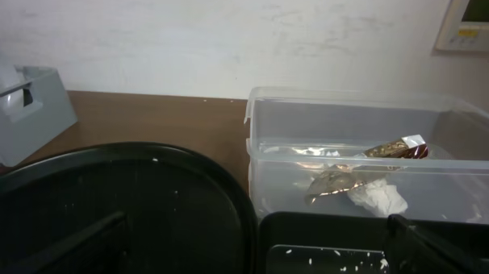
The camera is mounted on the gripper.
The distance from the camera to the white napkin @ (375, 197) is 0.286 metres.
To reach the white napkin @ (375, 197), the hand has to go right.
